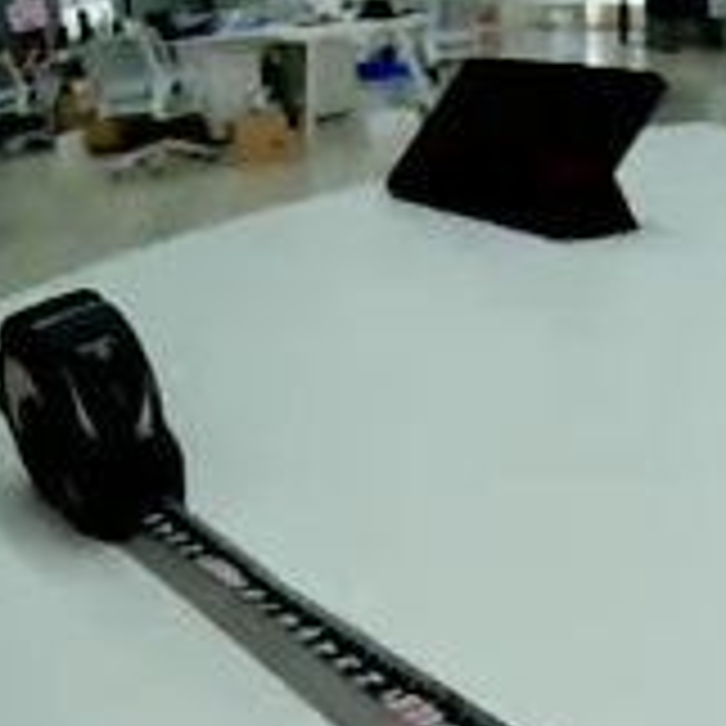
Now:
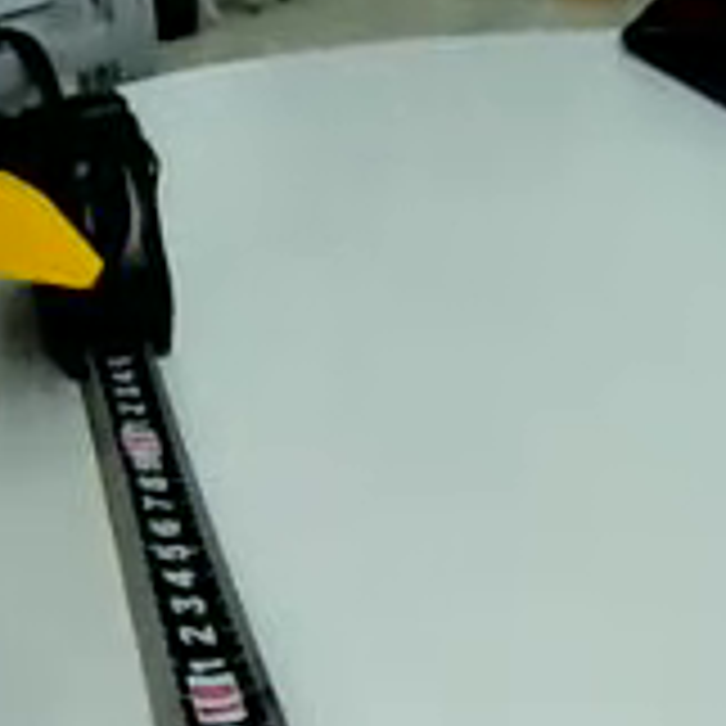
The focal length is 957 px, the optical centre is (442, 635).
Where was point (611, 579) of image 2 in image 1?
[624, 569]
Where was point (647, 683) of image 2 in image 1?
[685, 623]
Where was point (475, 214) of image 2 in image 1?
[365, 353]
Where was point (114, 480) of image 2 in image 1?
[214, 602]
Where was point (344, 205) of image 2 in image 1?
[252, 369]
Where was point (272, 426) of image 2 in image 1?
[311, 537]
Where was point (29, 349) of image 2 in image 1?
[45, 532]
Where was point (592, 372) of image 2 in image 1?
[527, 443]
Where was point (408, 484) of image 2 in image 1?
[443, 549]
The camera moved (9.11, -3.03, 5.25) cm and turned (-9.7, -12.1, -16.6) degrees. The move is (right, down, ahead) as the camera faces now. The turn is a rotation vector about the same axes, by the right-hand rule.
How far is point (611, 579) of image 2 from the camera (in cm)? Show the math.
Same point in image 1: (624, 569)
Lens distortion: small
Corrected for the turn = (624, 569) rotated by (9.7, 12.1, 16.6) degrees = (887, 486)
Disparity in x = 887 - 611 = 276 px
Pixels from centre = 887 - 442 = 445 px
Depth = (focal length * move right - pixels from centre * move ahead) / disparity = (957 * 9.11 - 445 * 5.25) / 276 = (8718.27 - 2336.25) / 276 = 6382.02 / 276 = 23.1 cm
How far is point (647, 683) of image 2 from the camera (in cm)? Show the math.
Same point in image 1: (685, 623)
Lens distortion: small
Corrected for the turn = (685, 623) rotated by (9.7, 12.1, 16.6) degrees = (934, 561)
Disparity in x = 934 - 647 = 287 px
Pixels from centre = 934 - 442 = 492 px
Depth = (focal length * move right - pixels from centre * move ahead) / disparity = (957 * 9.11 - 492 * 5.25) / 287 = (8718.27 - 2583) / 287 = 6135.27 / 287 = 21.4 cm
